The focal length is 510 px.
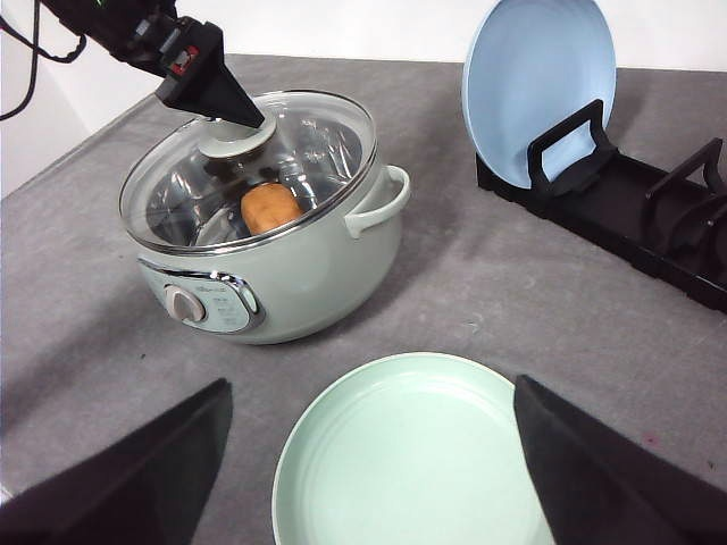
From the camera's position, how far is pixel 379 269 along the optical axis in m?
0.468

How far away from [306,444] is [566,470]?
321mm

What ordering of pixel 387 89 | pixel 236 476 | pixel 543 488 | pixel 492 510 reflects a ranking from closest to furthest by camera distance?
pixel 543 488 → pixel 492 510 → pixel 236 476 → pixel 387 89

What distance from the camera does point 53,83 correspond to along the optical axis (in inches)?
56.86

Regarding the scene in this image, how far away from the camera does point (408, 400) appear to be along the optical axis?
0.410 meters

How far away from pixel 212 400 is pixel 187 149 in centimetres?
46.4

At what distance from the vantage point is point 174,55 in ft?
1.270

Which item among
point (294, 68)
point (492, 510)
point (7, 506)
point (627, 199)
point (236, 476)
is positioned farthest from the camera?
point (294, 68)

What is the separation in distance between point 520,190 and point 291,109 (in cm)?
25.4

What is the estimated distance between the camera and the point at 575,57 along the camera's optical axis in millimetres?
544

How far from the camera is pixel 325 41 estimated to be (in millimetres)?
926

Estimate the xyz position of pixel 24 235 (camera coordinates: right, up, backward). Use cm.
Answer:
(-48.8, 5.0, -72.2)

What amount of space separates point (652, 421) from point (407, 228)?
0.300 m

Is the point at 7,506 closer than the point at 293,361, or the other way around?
the point at 7,506

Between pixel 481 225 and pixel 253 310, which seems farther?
pixel 481 225

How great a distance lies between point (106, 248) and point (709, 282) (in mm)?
660

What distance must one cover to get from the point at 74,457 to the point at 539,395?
1.532 feet

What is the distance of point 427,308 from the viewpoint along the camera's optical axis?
1.586 ft

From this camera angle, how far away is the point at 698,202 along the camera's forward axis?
1.572ft

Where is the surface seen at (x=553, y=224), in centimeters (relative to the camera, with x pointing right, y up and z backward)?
(18.5, 4.8, -52.7)

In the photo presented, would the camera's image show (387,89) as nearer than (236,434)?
No

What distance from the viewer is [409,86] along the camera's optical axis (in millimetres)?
798

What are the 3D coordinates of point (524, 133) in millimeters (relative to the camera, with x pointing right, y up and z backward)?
(158, 145, -542)
